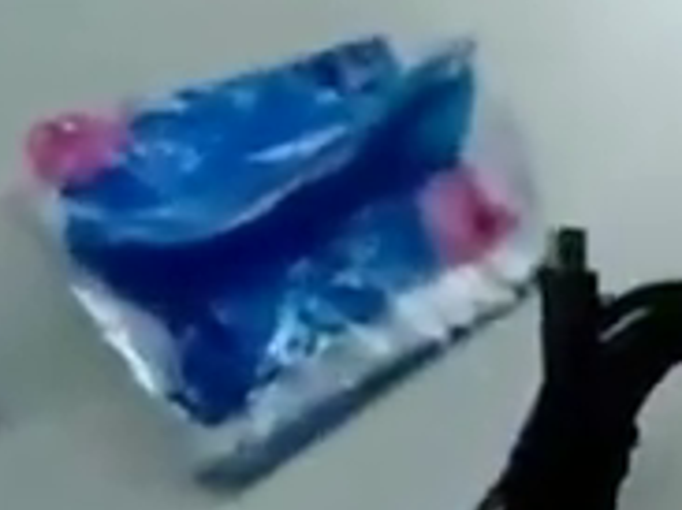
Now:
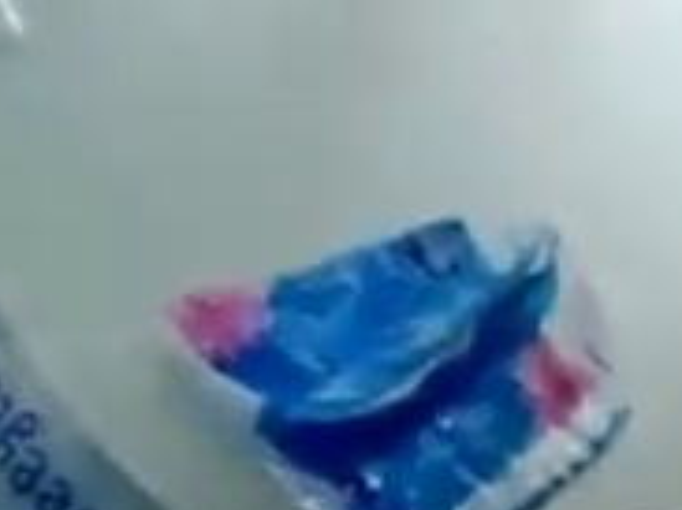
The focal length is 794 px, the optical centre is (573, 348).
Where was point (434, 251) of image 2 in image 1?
[349, 72]
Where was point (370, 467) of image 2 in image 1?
[220, 303]
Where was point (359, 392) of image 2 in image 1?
[205, 215]
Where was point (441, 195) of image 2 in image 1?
[372, 18]
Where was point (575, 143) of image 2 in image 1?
out of view
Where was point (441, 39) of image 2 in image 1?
out of view
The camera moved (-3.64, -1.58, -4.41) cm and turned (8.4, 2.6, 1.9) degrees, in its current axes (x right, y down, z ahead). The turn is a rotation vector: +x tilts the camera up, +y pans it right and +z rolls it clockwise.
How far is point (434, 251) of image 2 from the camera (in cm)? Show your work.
Same point in image 1: (349, 72)
Lens distortion: too large to triangulate
Depth by eye ~ 28.9 cm
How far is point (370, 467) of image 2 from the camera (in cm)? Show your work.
Same point in image 1: (220, 303)
Lens distortion: too large to triangulate
Depth by eye ~ 21.8 cm
